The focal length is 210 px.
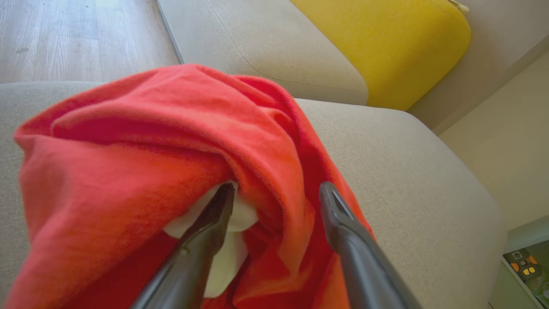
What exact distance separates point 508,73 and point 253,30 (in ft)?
2.846

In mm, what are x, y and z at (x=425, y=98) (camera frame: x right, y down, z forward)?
(629, -228, 866)

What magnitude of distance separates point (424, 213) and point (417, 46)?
0.579 m

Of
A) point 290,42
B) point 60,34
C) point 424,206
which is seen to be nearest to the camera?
point 424,206

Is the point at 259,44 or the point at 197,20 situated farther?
the point at 197,20

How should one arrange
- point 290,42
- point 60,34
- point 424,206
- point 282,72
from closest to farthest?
point 424,206 → point 282,72 → point 290,42 → point 60,34

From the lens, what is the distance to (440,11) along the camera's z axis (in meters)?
0.628

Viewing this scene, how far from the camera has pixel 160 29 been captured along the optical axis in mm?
1070

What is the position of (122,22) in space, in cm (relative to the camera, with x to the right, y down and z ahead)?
(-71.1, -61.8, 97.6)

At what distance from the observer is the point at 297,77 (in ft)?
1.832

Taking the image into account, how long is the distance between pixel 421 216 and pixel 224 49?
59.1 cm

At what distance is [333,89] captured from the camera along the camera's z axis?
0.641 m

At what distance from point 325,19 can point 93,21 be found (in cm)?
101.6

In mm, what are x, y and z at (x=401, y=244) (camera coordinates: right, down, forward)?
(178, 127, 292)

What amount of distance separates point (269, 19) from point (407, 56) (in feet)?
1.560

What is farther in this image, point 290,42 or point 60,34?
point 60,34

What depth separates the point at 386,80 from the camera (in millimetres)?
746

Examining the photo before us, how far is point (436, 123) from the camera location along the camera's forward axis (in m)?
0.849

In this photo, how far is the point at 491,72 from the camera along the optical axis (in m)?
0.701

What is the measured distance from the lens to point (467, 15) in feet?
2.362

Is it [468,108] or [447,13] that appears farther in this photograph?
[468,108]

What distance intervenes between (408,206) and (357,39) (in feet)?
2.263

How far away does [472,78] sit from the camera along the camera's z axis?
74.4 centimetres
